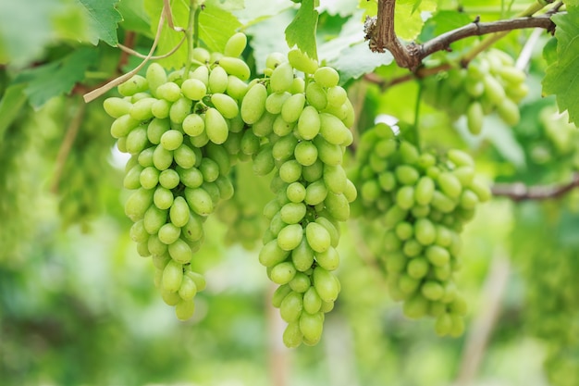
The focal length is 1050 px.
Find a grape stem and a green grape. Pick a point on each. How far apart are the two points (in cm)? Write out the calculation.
Grape stem: pixel (457, 36), depth ≈ 83.8 cm
Green grape: pixel (253, 104), depth ≈ 75.7 cm
Difference across the image ≈ 17.0 cm
Depth difference = 83.8 - 75.7 = 8.1 cm
Distance = √(difference across the image² + depth difference²) = √(17.0² + 8.1²) = 18.8 cm
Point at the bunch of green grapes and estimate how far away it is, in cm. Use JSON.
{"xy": [301, 185], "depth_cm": 75.5}
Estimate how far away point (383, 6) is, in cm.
75.2
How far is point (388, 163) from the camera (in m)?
0.982
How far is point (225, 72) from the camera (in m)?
0.785
